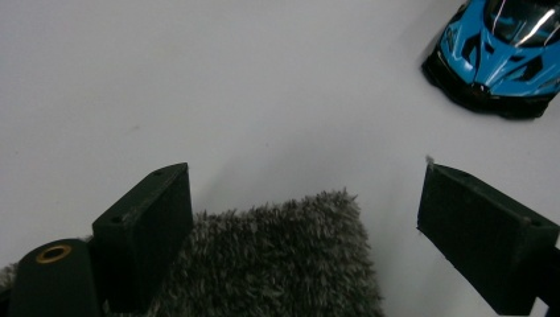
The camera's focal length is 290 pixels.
The depth of pixel (110, 260) is 6.2 cm.
Between pixel (77, 37) and pixel (473, 111), the one lying at greater depth is pixel (77, 37).
The distance separating pixel (407, 215) and pixel (77, 37) is roughly 26.3 cm.
Checking pixel (132, 132) against pixel (536, 210), the farther from the camera turns out to be pixel (132, 132).
Pixel (514, 44) is at a depth of 14.7 cm.
The depth of pixel (407, 215) is 13.4 cm.
